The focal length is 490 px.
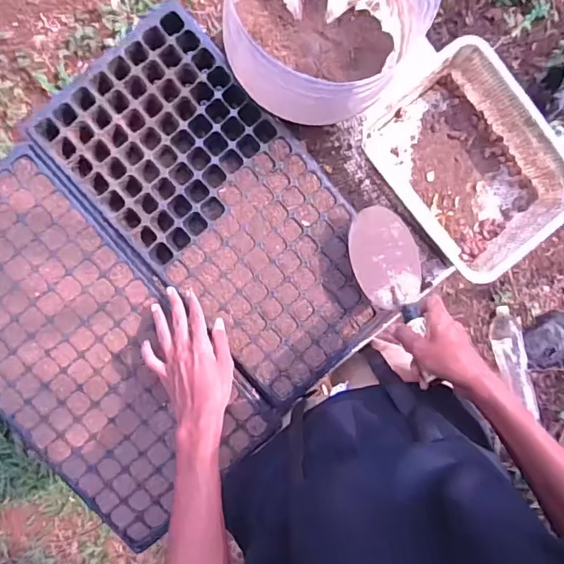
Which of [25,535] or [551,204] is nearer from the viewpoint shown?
[551,204]

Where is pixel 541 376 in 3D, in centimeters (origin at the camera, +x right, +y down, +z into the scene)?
(76.4, 27.8, 147.4)

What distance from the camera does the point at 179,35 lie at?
2.186ft

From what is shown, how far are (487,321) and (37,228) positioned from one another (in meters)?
1.270

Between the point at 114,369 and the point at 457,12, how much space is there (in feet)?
4.451

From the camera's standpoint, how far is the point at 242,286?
69.3cm

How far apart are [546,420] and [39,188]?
1.449 m

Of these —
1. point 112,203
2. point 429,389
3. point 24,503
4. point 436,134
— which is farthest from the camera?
point 24,503

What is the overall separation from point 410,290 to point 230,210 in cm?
26.9

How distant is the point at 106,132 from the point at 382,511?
1.881 ft

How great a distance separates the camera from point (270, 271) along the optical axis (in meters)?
0.698

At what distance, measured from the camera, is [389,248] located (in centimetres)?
66.6

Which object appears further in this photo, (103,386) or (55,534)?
(55,534)

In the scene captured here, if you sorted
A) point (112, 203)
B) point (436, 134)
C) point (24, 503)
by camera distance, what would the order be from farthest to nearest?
point (24, 503) > point (436, 134) > point (112, 203)

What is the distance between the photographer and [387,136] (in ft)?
2.436

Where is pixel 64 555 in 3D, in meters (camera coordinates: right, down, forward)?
(-0.640, 0.803, 1.462)

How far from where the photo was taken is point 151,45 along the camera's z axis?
0.677 m

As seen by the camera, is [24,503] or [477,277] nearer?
[477,277]

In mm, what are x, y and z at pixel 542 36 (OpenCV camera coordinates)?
(729, -689, 1377)

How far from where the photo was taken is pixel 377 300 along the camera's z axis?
665 mm

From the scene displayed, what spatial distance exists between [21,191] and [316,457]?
512 millimetres

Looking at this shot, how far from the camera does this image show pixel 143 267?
67.8cm

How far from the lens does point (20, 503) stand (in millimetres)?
1414
